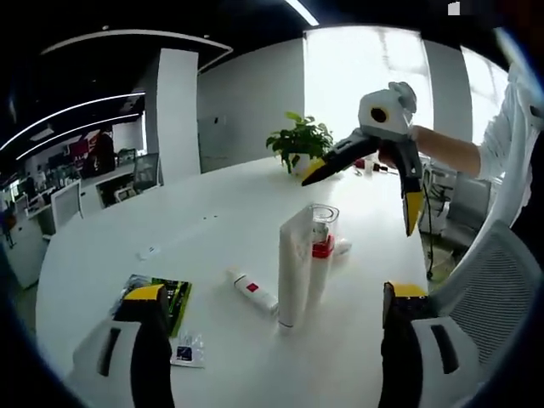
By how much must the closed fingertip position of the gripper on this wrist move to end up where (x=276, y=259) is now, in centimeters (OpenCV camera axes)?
(0.4, 6.4, 23.6)

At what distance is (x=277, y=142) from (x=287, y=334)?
3.003 ft

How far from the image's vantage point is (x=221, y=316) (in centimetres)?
22.8

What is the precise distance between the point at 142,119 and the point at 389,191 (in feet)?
20.427

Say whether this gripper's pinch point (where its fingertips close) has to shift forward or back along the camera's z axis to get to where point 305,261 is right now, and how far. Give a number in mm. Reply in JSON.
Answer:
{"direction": "forward", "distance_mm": 39}

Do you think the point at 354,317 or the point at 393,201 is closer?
the point at 354,317

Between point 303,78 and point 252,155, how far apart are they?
1.548 metres

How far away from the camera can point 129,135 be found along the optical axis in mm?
3799

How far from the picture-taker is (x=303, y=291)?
17.8cm

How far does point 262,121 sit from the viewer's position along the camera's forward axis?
8.765 feet

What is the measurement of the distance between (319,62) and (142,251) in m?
2.808

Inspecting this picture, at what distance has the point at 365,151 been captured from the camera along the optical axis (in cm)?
22.9

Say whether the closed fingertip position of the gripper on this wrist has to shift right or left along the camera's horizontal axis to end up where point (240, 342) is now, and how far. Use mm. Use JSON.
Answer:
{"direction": "left", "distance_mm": 46}

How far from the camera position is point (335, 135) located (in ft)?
7.288

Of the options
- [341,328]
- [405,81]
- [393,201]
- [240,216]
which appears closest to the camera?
[341,328]

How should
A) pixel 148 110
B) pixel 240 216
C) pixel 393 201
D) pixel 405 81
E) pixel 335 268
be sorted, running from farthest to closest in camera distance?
pixel 148 110 > pixel 405 81 > pixel 393 201 > pixel 240 216 > pixel 335 268

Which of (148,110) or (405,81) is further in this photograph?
(148,110)

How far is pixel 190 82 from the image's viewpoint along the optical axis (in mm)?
2202

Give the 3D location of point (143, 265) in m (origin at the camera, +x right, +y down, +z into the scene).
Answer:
(-0.302, 0.140, 0.310)

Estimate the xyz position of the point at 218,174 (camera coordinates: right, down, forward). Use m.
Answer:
(-0.356, -0.182, 1.062)

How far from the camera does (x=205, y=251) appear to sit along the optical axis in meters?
0.380

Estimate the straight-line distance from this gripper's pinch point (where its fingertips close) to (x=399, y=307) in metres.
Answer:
0.089

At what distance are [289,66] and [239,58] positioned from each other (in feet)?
3.651

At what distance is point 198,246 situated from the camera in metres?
0.395

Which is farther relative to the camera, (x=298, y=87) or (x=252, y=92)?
(x=252, y=92)

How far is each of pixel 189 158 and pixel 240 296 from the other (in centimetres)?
293.2

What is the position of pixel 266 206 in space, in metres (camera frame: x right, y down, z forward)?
(-0.032, 0.006, 0.612)
